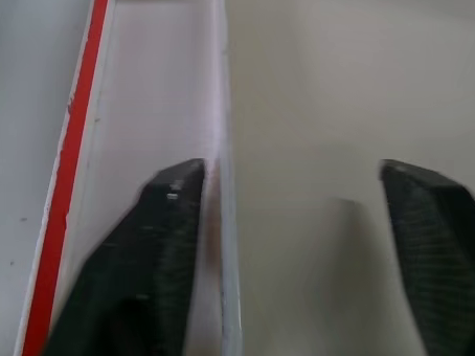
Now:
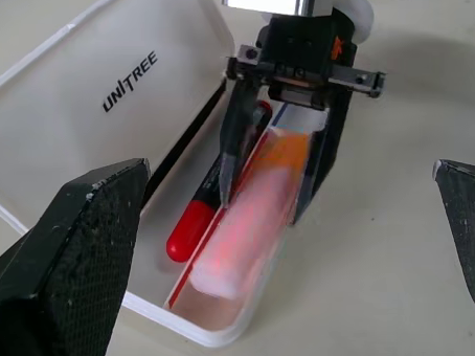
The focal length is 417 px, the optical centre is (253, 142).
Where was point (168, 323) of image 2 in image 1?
out of view
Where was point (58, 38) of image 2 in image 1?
out of view
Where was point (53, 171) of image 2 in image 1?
out of view
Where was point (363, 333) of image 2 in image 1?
out of view
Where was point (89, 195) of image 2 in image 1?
on the gripper
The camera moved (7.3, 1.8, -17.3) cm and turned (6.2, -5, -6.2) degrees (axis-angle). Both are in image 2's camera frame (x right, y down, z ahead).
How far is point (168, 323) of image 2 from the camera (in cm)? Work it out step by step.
Same point in image 1: out of view, so can't triangulate
Depth ≈ 19.7 cm
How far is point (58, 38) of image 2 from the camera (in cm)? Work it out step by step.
Same point in image 1: out of view, so can't triangulate
Depth ≈ 20.6 cm
